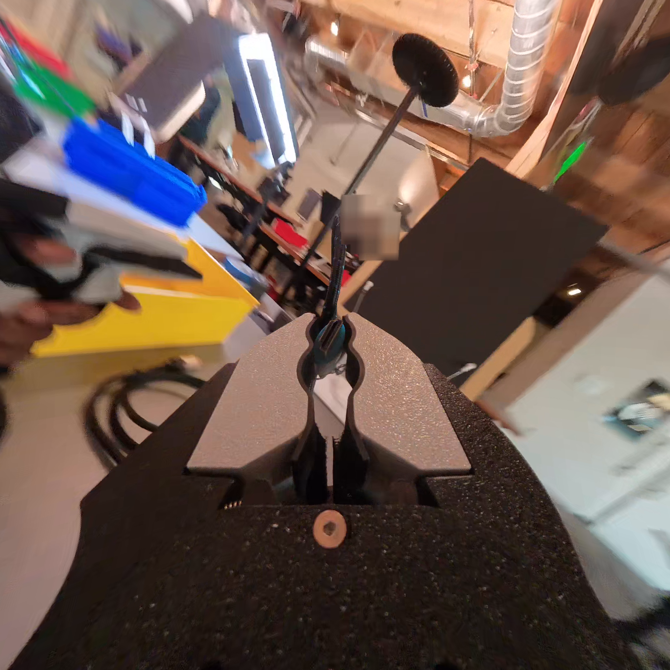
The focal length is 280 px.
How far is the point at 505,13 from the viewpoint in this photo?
2.501 metres

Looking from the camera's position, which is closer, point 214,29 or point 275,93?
point 275,93

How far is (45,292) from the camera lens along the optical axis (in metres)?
0.165

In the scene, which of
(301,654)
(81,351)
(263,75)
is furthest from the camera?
(263,75)

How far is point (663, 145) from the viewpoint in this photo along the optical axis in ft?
8.869

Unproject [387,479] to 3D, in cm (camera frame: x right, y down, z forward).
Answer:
(1.3, 3.5, 6.8)

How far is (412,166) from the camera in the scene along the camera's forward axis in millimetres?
4792

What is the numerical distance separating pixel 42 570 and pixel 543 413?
5015mm

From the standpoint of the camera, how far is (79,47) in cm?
351.6

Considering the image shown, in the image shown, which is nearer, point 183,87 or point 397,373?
point 397,373

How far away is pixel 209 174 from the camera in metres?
2.638

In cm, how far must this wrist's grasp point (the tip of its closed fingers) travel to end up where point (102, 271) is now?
16.6

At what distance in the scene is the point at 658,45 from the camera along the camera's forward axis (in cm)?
177.8

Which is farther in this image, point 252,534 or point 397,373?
point 397,373

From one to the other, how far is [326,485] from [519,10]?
272.7cm

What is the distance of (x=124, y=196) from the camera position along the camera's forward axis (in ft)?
2.336

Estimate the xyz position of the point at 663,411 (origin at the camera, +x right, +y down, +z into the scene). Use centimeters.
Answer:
(402.9, 93.6, 345.1)

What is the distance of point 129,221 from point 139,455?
0.483 ft

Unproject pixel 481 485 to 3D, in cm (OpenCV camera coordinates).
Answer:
(3.2, 3.3, 6.1)

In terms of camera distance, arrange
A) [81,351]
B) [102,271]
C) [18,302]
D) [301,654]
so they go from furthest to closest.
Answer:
1. [81,351]
2. [102,271]
3. [18,302]
4. [301,654]

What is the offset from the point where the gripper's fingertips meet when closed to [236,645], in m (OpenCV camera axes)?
(-0.012, 0.050, -0.107)

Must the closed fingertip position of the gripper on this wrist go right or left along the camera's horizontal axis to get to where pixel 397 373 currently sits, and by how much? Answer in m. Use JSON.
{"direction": "right", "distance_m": 0.022}

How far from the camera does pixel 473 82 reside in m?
2.848

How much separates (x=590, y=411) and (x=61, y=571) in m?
5.128

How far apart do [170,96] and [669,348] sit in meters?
5.327

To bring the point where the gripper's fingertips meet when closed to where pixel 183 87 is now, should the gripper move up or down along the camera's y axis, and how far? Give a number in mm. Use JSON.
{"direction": "up", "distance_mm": 776}

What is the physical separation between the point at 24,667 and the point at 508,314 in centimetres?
61.4
